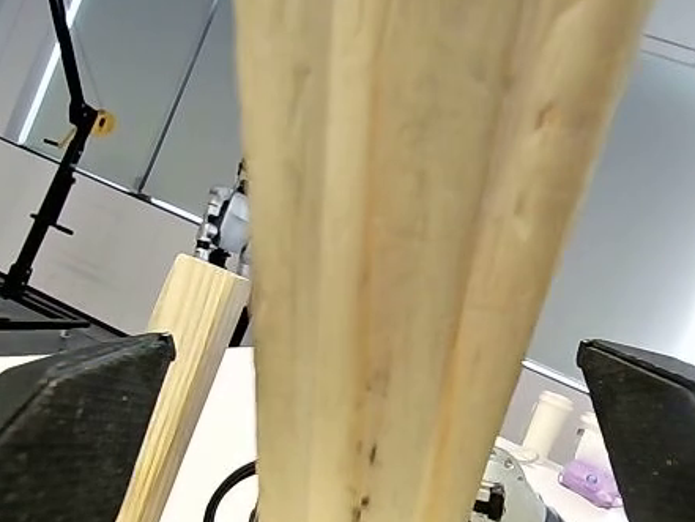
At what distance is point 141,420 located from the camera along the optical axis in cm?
9.7

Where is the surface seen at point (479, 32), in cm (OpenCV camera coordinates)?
(1.8, -3.1, 6.8)

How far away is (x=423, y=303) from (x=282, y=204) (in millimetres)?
27

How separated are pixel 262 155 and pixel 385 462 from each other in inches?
2.17

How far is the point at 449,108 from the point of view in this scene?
0.070m

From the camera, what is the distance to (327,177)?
0.074 m

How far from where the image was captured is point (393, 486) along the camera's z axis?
0.082 m

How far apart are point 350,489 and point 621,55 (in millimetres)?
80

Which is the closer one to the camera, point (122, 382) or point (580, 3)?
point (580, 3)

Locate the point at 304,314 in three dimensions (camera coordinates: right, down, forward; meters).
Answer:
(-0.007, 0.009, 0.078)

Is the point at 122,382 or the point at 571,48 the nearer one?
the point at 571,48

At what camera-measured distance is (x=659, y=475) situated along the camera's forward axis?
0.235 ft

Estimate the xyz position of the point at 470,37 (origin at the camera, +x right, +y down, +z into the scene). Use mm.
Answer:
(17, -30, 68)

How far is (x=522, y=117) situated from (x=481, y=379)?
41mm

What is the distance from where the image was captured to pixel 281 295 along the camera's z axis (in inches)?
3.13

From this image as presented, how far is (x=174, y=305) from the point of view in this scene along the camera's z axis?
0.197m

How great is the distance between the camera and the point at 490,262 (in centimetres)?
7.2

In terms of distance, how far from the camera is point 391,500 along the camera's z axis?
0.083m

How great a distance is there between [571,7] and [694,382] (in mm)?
58

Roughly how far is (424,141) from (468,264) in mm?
19
